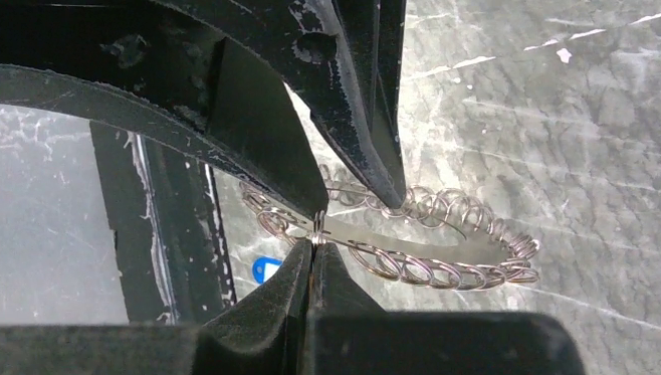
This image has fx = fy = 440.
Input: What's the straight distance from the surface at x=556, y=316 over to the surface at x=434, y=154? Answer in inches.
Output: 4.9 in
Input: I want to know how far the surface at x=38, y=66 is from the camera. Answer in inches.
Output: 3.1 in
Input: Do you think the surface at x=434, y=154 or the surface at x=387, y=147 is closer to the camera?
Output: the surface at x=387, y=147
